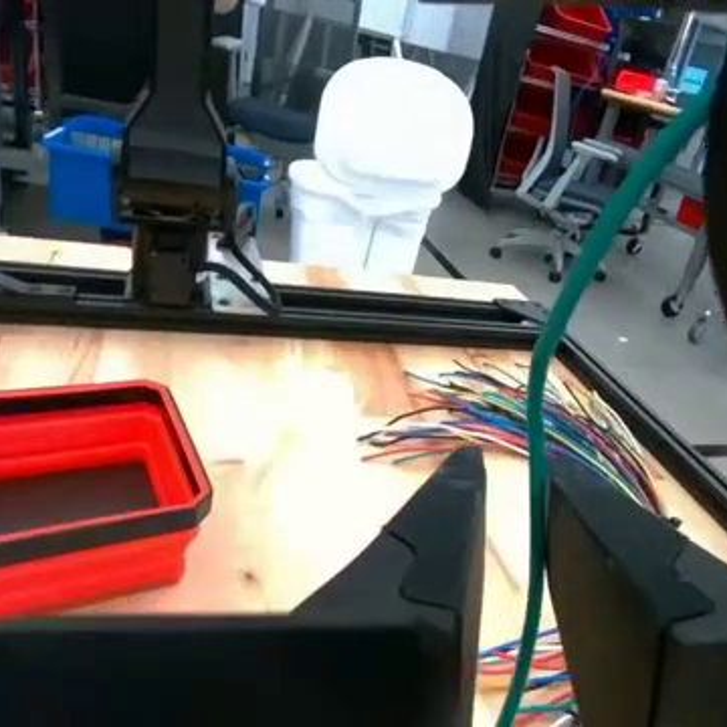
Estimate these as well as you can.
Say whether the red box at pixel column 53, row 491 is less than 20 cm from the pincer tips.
nope
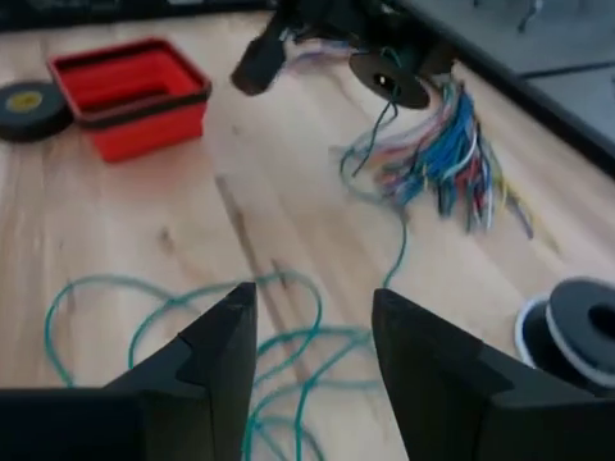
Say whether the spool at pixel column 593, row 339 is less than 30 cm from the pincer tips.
yep
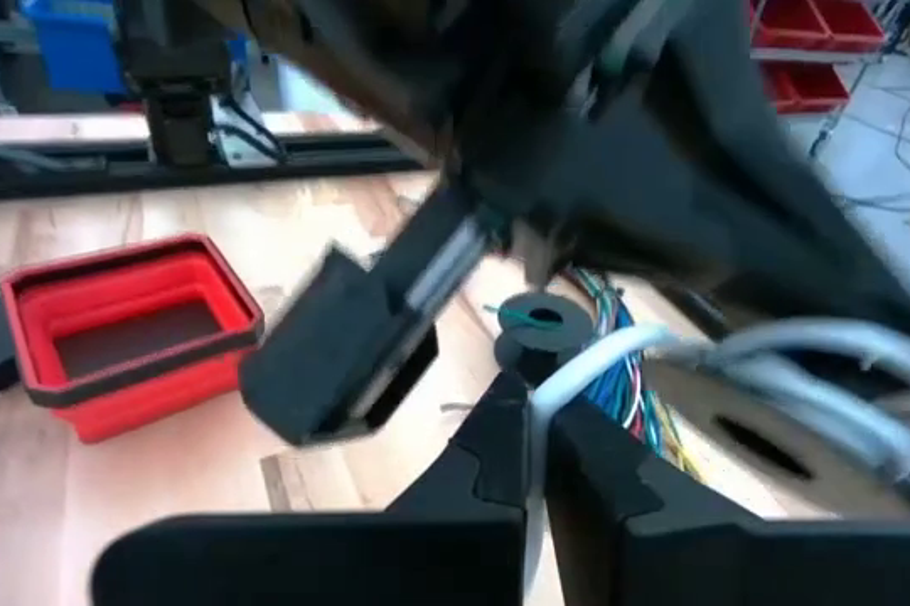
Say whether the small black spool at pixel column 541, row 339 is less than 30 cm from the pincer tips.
yep
